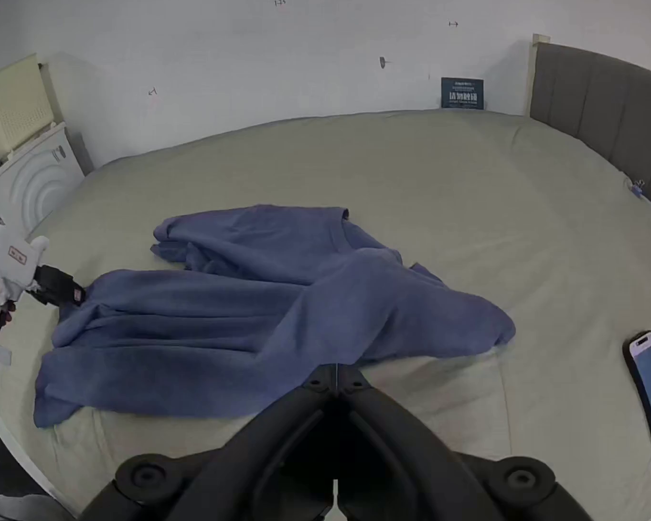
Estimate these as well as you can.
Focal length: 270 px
What's the depth to point (490, 410) in millimetres?
Answer: 189 millimeters
how far between point (201, 224) and point (490, 410)
Give it in millimetres.
Answer: 446 millimeters
Is point (154, 204) less than 730 millimeters away from where the picture was taken?
Answer: yes
